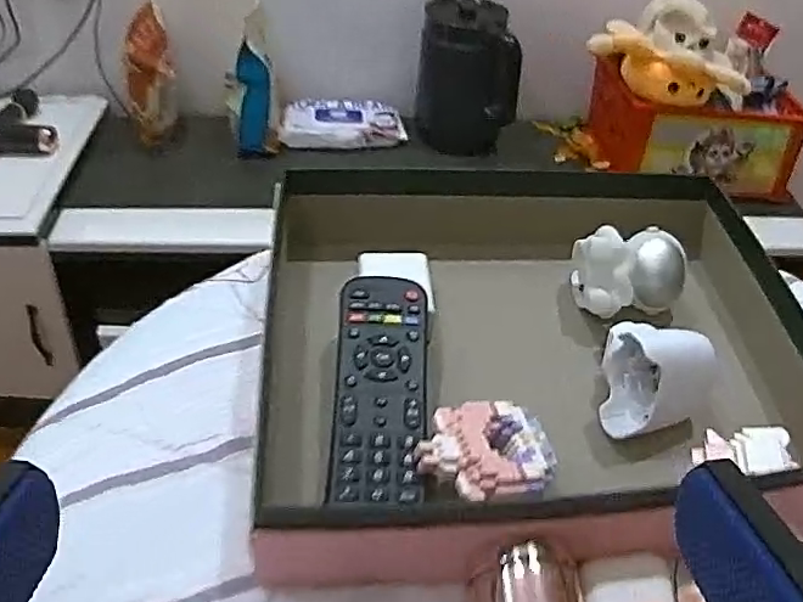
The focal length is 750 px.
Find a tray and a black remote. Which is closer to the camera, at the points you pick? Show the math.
Tray: at (497, 237), depth ≈ 46.6 cm
Black remote: at (381, 418), depth ≈ 33.2 cm
Comparison: 33.2 < 46.6
Answer: black remote
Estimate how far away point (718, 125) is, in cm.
102.7
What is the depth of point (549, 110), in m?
1.28
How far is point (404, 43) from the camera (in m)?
1.20
